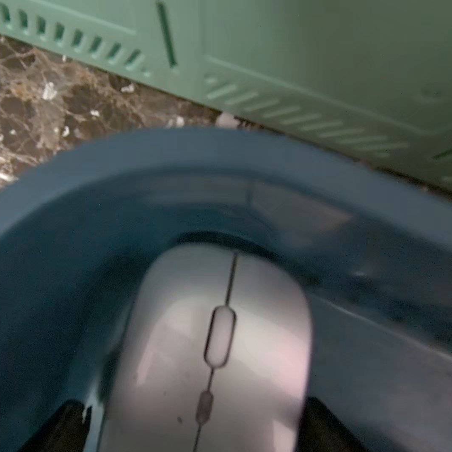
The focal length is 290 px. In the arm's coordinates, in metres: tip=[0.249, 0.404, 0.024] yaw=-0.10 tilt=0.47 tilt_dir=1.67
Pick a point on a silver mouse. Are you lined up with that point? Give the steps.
Silver mouse: at (206, 351)
Where the gripper would land: (189, 417)
Gap right in the picture: about 0.006 m
Gap up in the picture: about 0.026 m
Picture right, in the arm's axes = (cos(yaw), sin(yaw)) = (cos(-0.10), sin(-0.10)) = (0.995, -0.100)
Picture up, in the arm's axes = (-sin(yaw), cos(yaw)) = (0.100, 0.995)
Move = gap right * picture right + gap up * picture up = 0.006 * (0.995, -0.100) + 0.026 * (0.100, 0.995) = (0.009, 0.025) m
Goal = tip + move = (0.249, 0.404) + (0.009, 0.025) = (0.258, 0.429) m
Length of the move = sqrt(0.009^2 + 0.025^2) = 0.027 m
Lined up (within 0.02 m)? 0.027 >= 0.02, so no
